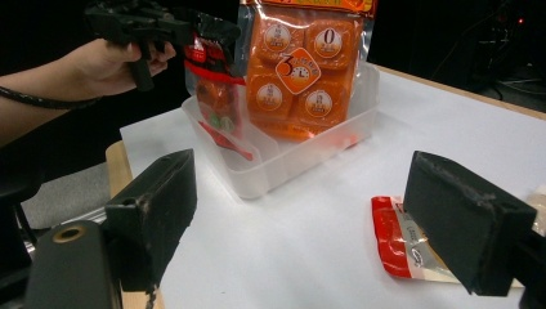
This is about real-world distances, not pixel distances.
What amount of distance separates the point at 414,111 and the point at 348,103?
0.392 feet

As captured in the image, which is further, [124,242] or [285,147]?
[285,147]

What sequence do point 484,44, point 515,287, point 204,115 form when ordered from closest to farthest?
point 515,287 < point 204,115 < point 484,44

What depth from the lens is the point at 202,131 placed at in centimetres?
32.6

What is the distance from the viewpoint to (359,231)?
274mm

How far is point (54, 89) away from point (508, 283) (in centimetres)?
46.4

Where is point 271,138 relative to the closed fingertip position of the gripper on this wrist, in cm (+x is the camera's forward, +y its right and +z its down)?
(29.3, -1.1, -2.9)

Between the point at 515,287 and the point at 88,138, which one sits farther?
the point at 88,138

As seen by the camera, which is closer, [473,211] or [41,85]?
[473,211]

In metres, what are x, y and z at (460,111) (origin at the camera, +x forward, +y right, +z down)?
(0.411, 0.278, -0.063)

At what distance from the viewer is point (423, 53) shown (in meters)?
1.40

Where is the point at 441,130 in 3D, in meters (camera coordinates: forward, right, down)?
(0.381, 0.231, -0.032)

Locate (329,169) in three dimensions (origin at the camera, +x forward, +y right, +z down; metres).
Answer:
(0.355, 0.072, 0.020)

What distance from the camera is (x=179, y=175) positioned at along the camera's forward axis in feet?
0.27

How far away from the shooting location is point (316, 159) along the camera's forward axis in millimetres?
351

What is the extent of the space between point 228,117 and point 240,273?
0.510ft

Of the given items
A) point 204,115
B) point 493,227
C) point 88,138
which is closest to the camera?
point 493,227

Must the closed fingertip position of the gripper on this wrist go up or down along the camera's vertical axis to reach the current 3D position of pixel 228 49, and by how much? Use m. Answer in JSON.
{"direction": "up", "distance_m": 0.106}

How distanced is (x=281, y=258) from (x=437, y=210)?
205 millimetres

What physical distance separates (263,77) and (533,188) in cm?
32.8

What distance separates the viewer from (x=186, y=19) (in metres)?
0.30

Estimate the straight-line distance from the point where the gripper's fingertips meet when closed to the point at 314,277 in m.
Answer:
0.17

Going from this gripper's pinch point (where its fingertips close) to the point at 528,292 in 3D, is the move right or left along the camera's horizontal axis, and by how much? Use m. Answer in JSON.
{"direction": "right", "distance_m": 0.046}

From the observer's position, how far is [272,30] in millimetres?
375

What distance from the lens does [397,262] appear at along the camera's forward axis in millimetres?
229

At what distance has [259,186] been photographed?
12.44 inches
